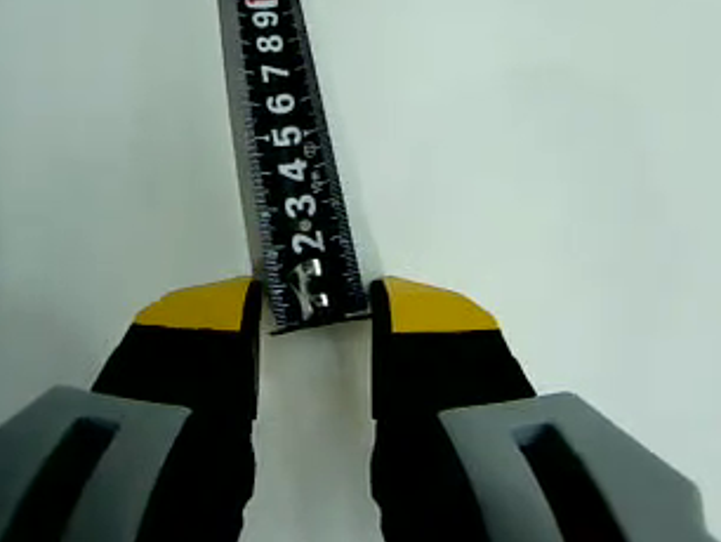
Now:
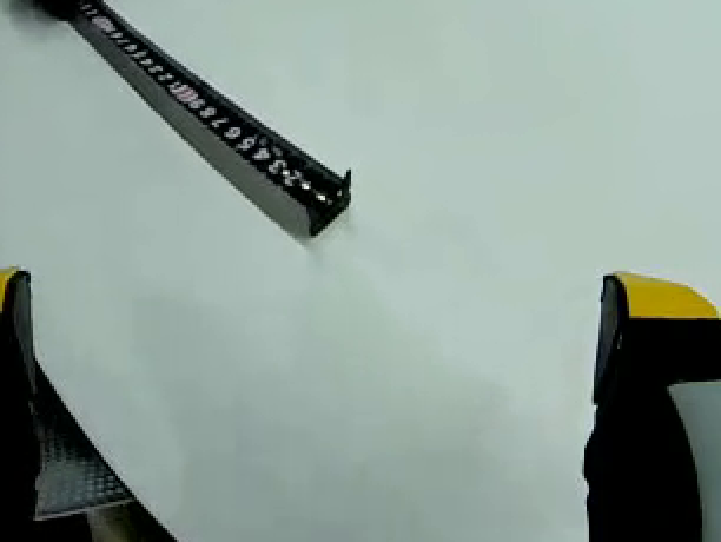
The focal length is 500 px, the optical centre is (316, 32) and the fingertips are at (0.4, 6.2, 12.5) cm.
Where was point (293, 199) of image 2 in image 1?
[277, 246]
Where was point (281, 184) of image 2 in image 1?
[276, 210]
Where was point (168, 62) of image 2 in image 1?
out of view
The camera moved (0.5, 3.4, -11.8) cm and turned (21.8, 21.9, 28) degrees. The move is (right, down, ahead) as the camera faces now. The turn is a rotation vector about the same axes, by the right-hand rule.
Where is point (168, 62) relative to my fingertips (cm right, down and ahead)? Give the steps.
Match in image 1: out of view, so can't triangulate
Depth ≈ 27.3 cm
Right of the camera ≈ -8.3 cm
Down from the camera ≈ 1.7 cm
Offset = (right, down, depth) − fingertips = (-8.3, 1.7, 27.3) − (0.4, 6.2, 12.5) = (-8.7, -4.5, 14.8) cm
Between the fingers? no
